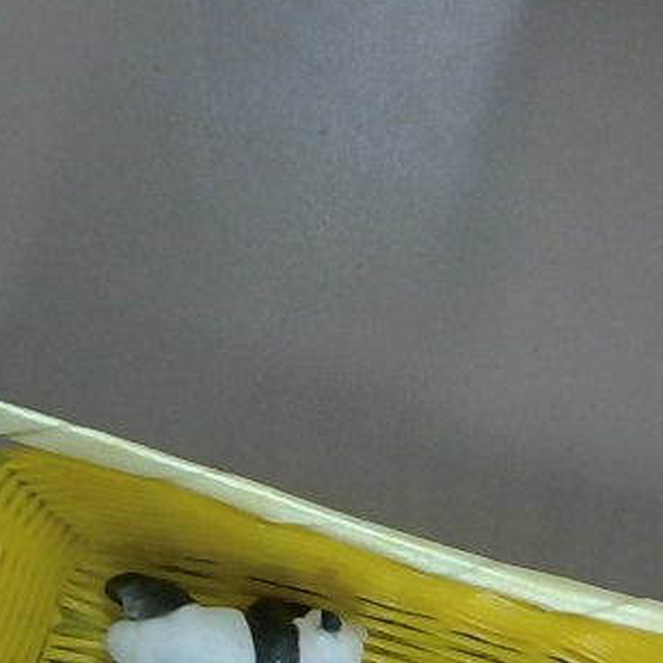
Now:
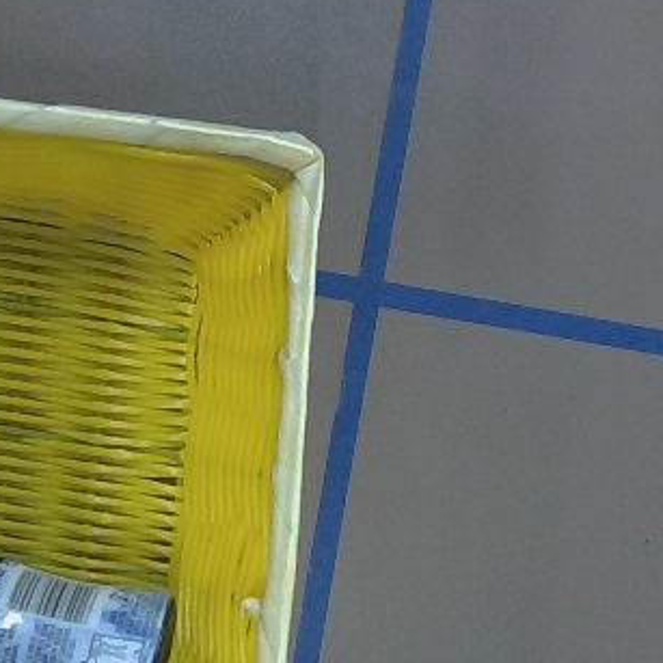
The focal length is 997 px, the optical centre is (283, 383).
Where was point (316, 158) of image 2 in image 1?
out of view
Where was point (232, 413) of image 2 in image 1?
out of view
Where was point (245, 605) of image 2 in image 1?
out of view
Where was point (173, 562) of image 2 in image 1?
out of view
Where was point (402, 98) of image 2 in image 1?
out of view
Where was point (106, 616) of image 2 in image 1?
out of view
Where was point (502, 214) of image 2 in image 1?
out of view
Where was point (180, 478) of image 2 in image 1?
out of view
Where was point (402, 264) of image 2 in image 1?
out of view
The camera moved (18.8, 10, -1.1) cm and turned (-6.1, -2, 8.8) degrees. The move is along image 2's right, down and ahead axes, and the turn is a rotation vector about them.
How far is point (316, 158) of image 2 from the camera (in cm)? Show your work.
Same point in image 1: out of view, so can't triangulate
Estimated depth ≈ 30.7 cm
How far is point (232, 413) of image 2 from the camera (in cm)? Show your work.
Same point in image 1: out of view, so can't triangulate
Estimated depth ≈ 33.7 cm
